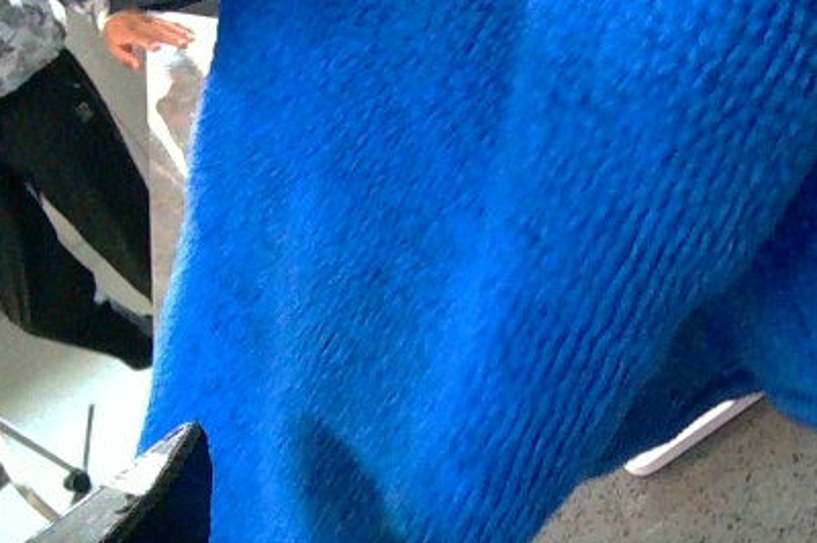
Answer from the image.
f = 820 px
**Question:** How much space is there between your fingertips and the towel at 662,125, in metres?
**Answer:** 0.050

